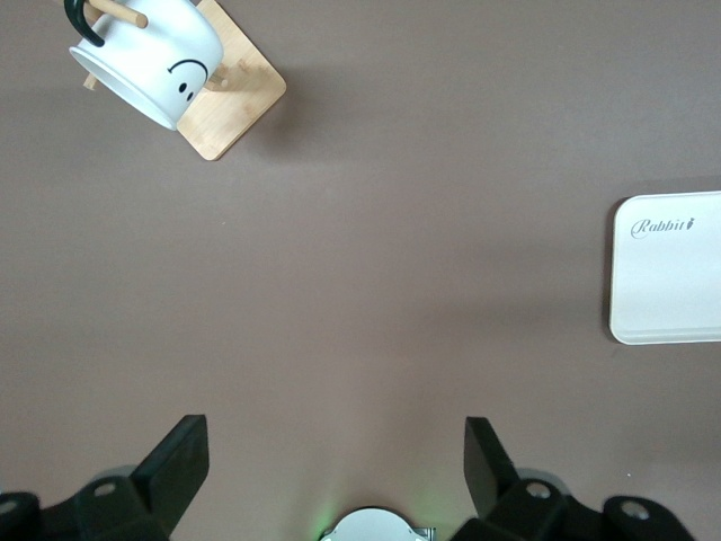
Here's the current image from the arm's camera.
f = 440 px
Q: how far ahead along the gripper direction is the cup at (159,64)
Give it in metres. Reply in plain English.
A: The forward distance from the fingertips along the approach axis to the cup at (159,64) is 0.185 m.
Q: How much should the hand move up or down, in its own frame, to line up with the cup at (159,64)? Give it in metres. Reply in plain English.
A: The up/down offset of the cup at (159,64) from the tool axis, in the gripper frame, is 0.207 m up.
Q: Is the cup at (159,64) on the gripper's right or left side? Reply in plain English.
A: Relative to my fingers, the cup at (159,64) is on my left.
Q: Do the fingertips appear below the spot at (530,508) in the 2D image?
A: No.
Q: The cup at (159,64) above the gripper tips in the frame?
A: Yes.
